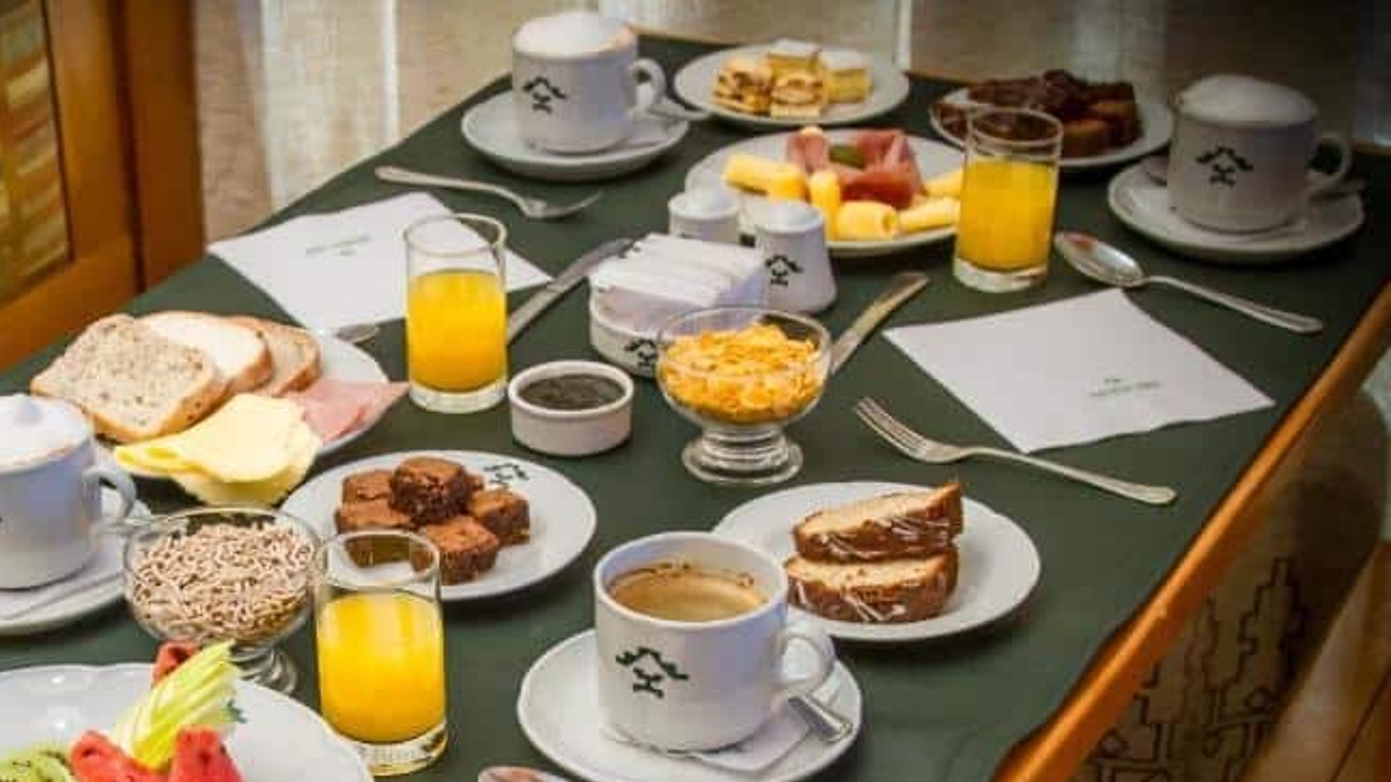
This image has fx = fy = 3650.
Can you tell how far the white plate near (18, 718) is from the camera (metres)? 1.7
What's the depth to the white saucer near (642, 765) (metres)? 1.7
How far is the white saucer near (642, 765) from the white plate near (18, 718) (metres)? 0.3
